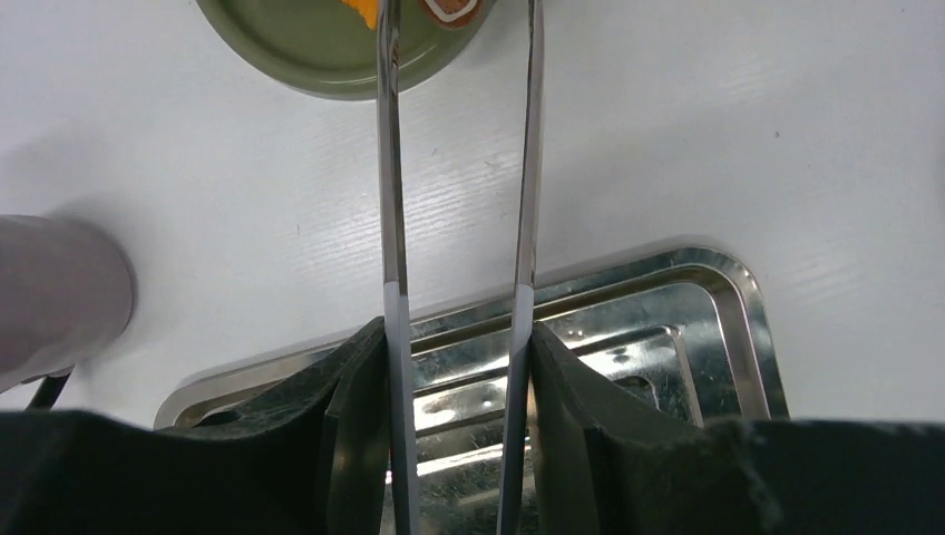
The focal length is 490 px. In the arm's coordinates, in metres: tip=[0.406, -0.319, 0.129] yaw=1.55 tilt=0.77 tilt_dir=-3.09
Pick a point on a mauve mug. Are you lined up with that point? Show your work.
Mauve mug: at (67, 283)
Going straight down, the gripper lands at: (488, 278)
Gap right in the image ~ -0.205 m
Gap up in the image ~ 0.000 m
Image right, in the arm's axes = (cos(yaw), sin(yaw)) = (cos(1.55), sin(1.55)) = (0.021, 1.000)
Image up, in the arm's axes = (-sin(yaw), cos(yaw)) = (-1.000, 0.021)
Move = gap right * image right + gap up * image up = -0.205 * (0.021, 1.000) + 0.000 * (-1.000, 0.021) = (-0.004, -0.205) m
Target = tip + move = (0.406, -0.319) + (-0.004, -0.205) = (0.402, -0.524) m
Distance to move = sqrt((-0.004)**2 + (-0.205)**2) = 0.205 m
Lined up (within 0.02 m)? 0.205 >= 0.02, so no
